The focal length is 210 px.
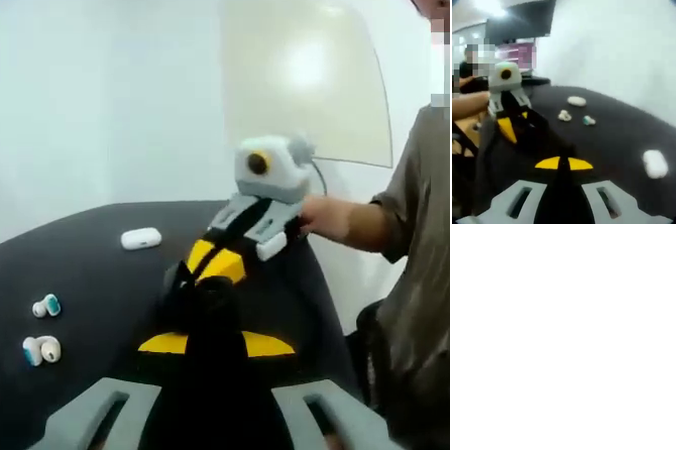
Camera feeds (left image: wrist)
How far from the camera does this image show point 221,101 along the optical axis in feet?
2.068

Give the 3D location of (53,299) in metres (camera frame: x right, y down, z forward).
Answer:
(-0.147, 0.062, 0.132)

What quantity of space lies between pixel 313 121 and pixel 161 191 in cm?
58.2

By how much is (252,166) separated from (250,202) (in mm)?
44

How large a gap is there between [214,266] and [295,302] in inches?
2.93

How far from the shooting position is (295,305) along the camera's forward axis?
0.154 metres

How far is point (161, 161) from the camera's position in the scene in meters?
0.724

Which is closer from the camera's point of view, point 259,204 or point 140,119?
point 259,204

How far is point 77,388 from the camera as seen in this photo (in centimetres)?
6.9

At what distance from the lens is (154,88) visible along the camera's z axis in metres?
0.649

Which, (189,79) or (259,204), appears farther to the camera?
(189,79)

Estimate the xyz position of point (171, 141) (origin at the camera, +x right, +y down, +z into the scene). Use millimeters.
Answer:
(-188, -295, 698)

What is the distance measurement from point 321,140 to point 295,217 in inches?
21.25

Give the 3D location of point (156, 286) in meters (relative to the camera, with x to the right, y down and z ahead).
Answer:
(-0.065, 0.057, 0.189)

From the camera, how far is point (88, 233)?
36.5 centimetres

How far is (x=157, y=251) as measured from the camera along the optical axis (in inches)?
10.77

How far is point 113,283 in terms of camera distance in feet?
0.619

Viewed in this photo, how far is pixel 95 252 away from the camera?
27.0cm

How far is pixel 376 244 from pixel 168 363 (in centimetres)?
33.4

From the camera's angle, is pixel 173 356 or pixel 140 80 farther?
pixel 140 80

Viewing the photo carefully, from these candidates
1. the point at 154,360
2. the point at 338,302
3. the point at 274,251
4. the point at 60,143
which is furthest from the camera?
the point at 338,302

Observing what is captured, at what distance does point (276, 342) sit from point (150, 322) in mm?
93

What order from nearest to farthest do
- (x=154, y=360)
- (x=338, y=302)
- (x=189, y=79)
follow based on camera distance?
1. (x=154, y=360)
2. (x=189, y=79)
3. (x=338, y=302)
